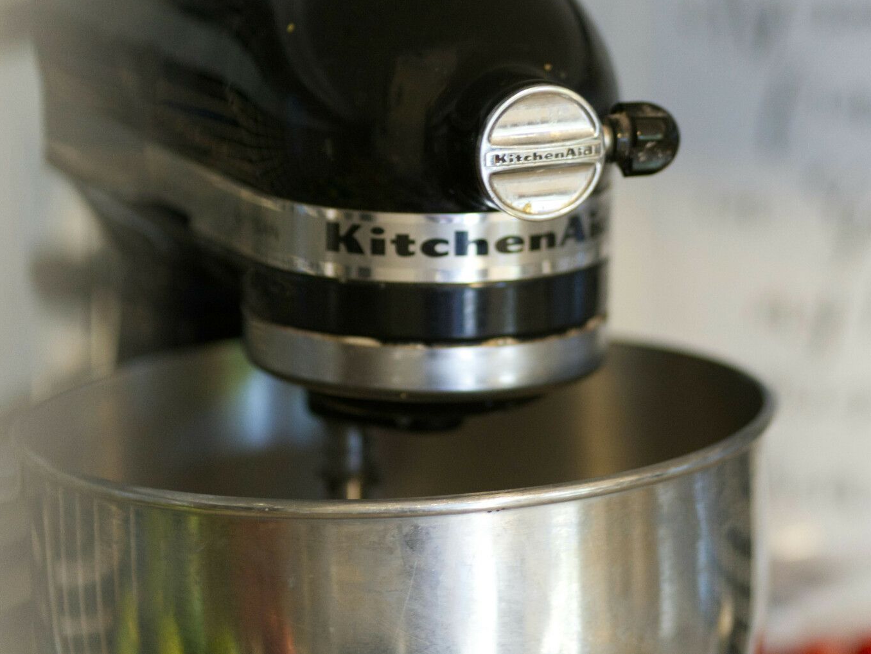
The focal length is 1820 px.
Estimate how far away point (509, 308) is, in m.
0.574
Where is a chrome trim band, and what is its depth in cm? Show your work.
Location: (360, 231)
Endpoints: (49, 152), (601, 260)
Apparent size = sqrt((601 - 49)**2 + (260 - 152)**2) = 562 px
Real size ~ 17.8 cm
Depth = focal length * real size / apparent size = 1820 * 17.8 / 562 = 57.6 cm
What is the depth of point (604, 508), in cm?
54.6
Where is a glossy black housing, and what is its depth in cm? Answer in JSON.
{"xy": [300, 32], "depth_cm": 59.0}
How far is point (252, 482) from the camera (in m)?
0.751
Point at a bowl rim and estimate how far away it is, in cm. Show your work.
Location: (387, 506)
Endpoints: (29, 469), (763, 432)
Apparent size = sqrt((763 - 29)**2 + (469 - 432)**2) = 735 px
Real size ~ 21.5 cm
Depth = focal length * real size / apparent size = 1820 * 21.5 / 735 = 53.2 cm
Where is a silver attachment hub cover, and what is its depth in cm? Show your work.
Location: (542, 152)
Endpoints: (515, 215), (568, 90)
Apparent size = sqrt((568 - 515)**2 + (215 - 90)**2) = 136 px
Real size ~ 4.0 cm
Depth = focal length * real size / apparent size = 1820 * 4.0 / 136 = 53.5 cm
